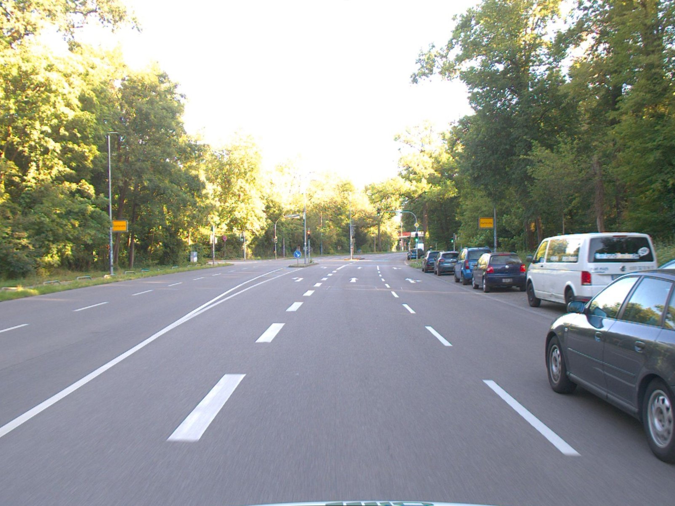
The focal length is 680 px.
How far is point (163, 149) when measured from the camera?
4717 centimetres

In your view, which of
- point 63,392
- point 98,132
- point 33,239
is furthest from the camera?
point 98,132

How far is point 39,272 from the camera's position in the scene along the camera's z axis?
35.0 m

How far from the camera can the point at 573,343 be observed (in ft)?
24.0

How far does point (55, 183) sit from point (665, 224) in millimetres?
33930

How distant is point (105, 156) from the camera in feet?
151

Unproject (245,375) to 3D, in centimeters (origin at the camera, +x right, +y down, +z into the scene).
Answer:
(-114, 145, 843)

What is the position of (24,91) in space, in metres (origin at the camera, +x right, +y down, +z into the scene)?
(-18.08, -8.90, 39.43)

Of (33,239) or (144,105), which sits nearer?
(33,239)

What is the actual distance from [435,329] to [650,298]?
771cm

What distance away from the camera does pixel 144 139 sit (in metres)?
48.7

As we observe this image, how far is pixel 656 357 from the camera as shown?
5165mm

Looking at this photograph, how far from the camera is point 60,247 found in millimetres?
34960

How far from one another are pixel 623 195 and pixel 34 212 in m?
31.6

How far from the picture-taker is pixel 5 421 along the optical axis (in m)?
6.15

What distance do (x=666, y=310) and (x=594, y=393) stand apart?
160cm

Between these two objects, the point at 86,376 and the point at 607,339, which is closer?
the point at 607,339

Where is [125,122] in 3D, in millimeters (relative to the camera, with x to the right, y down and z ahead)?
(-15128, -8892, 48812)

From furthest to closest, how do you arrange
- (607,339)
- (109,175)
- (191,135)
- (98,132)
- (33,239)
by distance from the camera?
1. (191,135)
2. (109,175)
3. (98,132)
4. (33,239)
5. (607,339)

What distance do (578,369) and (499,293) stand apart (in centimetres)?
1799

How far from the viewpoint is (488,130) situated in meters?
43.6

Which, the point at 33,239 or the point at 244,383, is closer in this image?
the point at 244,383

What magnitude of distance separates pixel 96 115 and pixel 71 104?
4.56 ft
